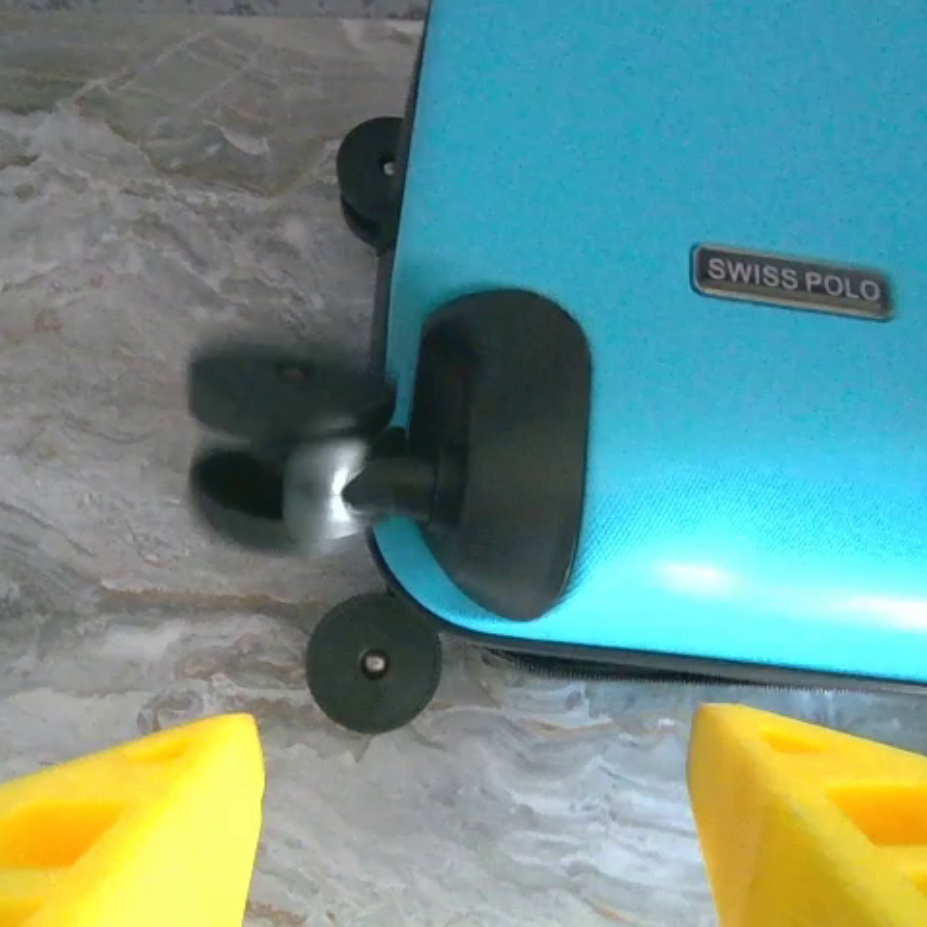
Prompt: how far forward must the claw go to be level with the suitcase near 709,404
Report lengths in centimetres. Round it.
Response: around 10 cm

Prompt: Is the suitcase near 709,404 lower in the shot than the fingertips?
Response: no

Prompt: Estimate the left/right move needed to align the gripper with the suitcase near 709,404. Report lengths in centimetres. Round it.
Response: right: 6 cm

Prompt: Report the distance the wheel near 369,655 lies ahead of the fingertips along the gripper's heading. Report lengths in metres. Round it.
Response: around 0.18 m

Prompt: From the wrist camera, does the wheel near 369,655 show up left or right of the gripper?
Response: left

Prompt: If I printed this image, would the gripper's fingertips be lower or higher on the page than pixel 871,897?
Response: higher

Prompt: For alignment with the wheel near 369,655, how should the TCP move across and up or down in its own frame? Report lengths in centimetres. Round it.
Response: left: 4 cm, then down: 14 cm

